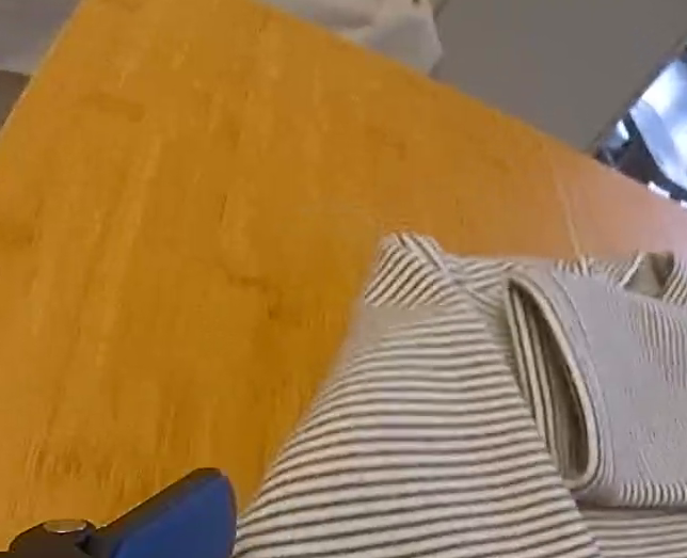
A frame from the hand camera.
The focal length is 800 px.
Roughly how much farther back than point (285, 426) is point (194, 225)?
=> 40 mm
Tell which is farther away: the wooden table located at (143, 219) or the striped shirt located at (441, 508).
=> The wooden table
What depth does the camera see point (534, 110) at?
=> 775 mm
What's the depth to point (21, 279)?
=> 233 mm
